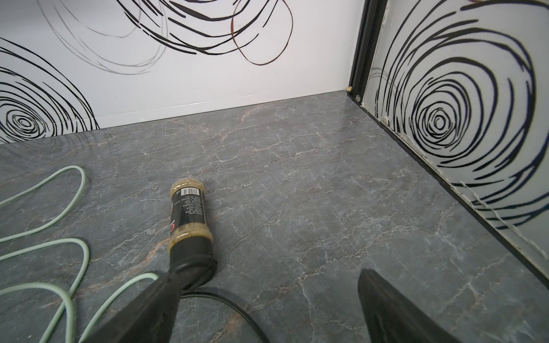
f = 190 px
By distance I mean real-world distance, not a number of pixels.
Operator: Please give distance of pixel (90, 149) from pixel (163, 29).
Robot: 25.0 cm
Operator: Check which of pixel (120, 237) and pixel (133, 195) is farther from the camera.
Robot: Pixel (133, 195)
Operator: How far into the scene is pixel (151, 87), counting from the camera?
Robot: 41.6 cm
